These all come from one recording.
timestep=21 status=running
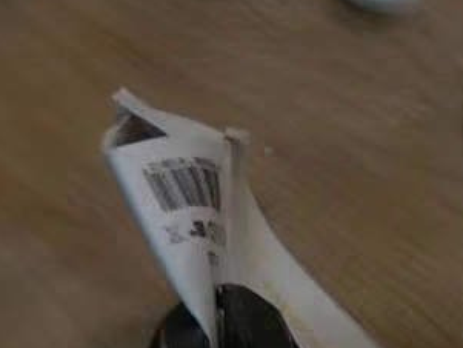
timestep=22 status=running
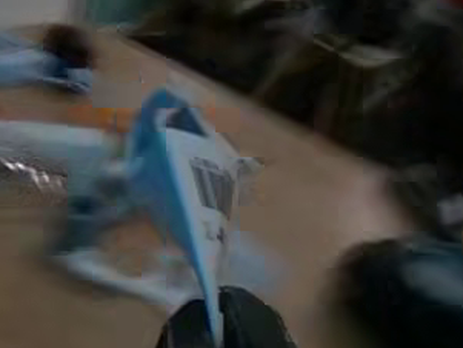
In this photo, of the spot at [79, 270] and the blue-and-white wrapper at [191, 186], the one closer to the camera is the blue-and-white wrapper at [191, 186].
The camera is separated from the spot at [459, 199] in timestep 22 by 50.9cm.
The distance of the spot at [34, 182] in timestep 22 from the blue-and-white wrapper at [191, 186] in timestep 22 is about 30.3cm.
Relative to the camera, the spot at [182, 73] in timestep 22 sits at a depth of 70.8cm.
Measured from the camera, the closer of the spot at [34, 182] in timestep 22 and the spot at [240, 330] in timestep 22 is the spot at [240, 330] in timestep 22.
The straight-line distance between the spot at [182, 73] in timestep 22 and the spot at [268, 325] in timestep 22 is 63.7cm.
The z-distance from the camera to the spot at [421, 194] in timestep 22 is 51.3cm.
